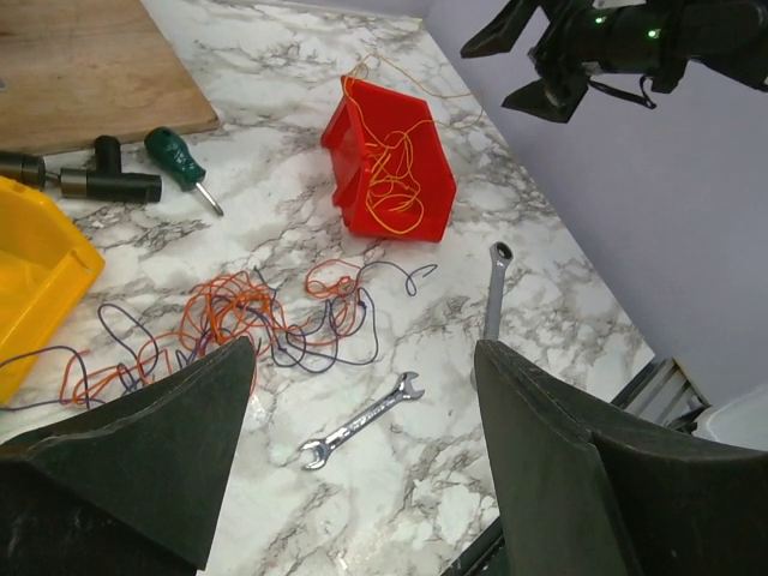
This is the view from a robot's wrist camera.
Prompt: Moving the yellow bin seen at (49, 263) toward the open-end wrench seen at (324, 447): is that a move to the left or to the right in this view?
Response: Right

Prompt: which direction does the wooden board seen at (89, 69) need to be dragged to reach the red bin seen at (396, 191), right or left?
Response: Right

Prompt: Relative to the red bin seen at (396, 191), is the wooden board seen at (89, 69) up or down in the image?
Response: Up

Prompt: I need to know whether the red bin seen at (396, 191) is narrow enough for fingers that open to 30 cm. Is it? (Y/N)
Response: Y

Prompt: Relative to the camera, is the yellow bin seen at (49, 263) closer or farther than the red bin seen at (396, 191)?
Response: Closer

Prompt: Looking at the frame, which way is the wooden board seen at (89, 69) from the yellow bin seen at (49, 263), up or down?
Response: Up

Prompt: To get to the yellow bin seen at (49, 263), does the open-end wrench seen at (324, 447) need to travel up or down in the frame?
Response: Up

